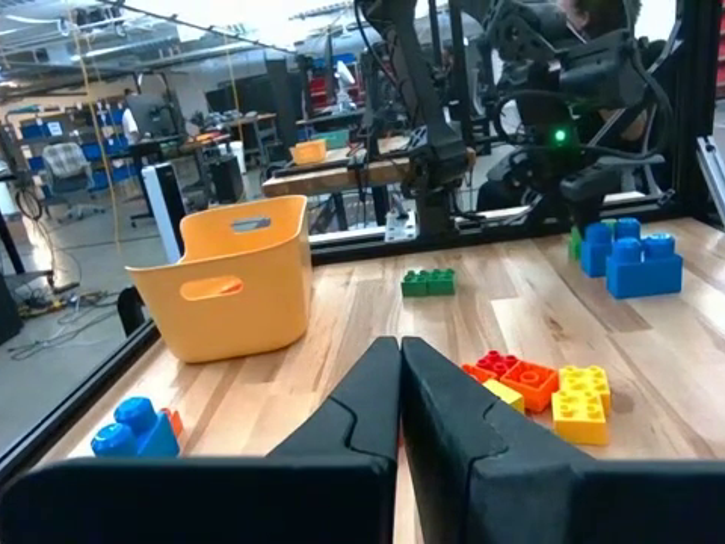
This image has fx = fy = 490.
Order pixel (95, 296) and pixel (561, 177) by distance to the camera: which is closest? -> Pixel (561, 177).
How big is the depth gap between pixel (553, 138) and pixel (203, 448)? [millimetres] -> Roughly 176 millimetres.
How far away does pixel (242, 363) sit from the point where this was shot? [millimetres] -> Roughly 518 millimetres.
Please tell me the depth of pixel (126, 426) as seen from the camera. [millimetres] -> Roughly 341 millimetres.
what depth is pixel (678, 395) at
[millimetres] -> Roughly 358 millimetres.
